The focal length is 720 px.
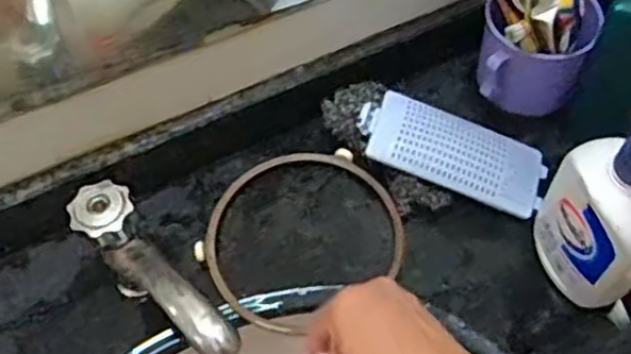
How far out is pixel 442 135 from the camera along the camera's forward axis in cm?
59.1

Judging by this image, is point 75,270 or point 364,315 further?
point 75,270

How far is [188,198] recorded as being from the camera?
60.8cm

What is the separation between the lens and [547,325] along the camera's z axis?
0.539m

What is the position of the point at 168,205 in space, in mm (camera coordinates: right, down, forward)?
(-119, 23, 604)

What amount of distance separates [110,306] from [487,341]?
287mm

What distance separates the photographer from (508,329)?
545 mm

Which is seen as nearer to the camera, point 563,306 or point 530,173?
point 563,306

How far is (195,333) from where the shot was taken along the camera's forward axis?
17.60 inches

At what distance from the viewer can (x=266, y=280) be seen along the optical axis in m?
0.567

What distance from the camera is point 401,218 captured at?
22.76 inches

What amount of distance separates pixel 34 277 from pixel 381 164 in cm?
27.6

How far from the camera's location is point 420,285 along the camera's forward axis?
56.3 cm

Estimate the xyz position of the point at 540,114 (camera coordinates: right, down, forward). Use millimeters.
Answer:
(192, -53, 596)

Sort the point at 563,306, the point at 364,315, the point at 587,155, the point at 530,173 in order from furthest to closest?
1. the point at 530,173
2. the point at 563,306
3. the point at 587,155
4. the point at 364,315

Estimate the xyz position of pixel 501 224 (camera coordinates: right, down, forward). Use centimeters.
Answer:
(15.1, 3.9, 57.2)

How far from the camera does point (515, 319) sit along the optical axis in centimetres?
54.6

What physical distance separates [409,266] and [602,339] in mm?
155

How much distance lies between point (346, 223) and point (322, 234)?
0.021 metres

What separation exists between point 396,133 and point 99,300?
263 mm

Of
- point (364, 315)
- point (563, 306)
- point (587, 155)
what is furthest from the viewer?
point (563, 306)

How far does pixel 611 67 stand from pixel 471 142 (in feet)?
0.421

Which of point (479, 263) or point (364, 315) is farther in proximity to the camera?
point (479, 263)
